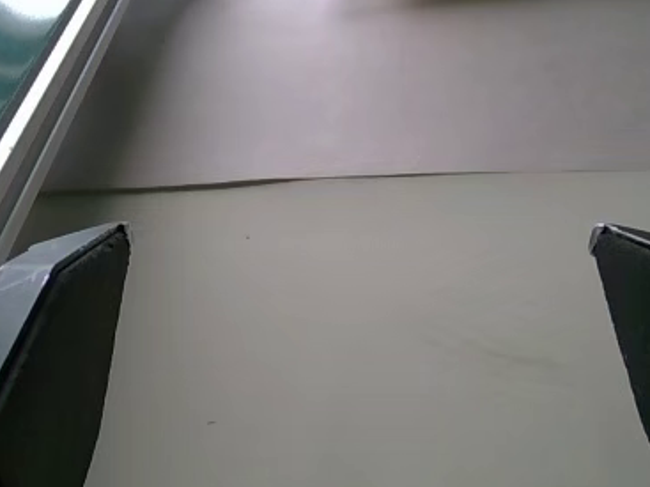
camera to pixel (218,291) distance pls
0.239 metres
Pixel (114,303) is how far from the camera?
0.098 metres
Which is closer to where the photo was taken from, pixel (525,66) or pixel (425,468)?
pixel (425,468)
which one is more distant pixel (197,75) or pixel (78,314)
pixel (197,75)
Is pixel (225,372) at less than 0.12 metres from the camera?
no
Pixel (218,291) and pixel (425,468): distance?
0.094 metres
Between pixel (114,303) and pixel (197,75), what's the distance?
0.270 metres
